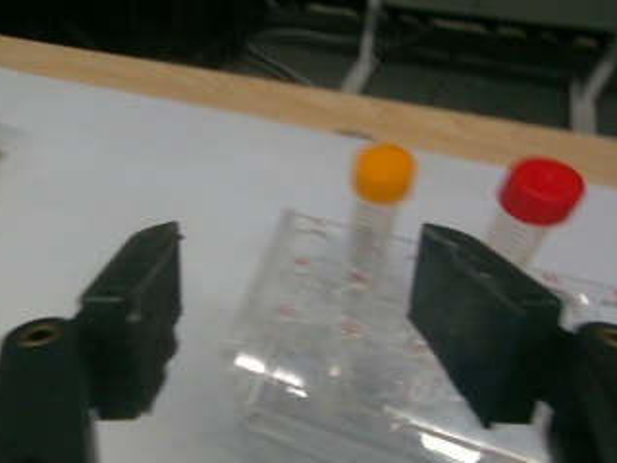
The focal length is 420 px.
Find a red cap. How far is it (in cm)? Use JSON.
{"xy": [540, 190], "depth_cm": 12.2}
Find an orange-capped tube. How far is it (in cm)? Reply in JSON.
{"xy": [384, 163], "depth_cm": 14.1}
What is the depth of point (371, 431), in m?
0.194
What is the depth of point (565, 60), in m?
1.618
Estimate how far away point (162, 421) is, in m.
0.205
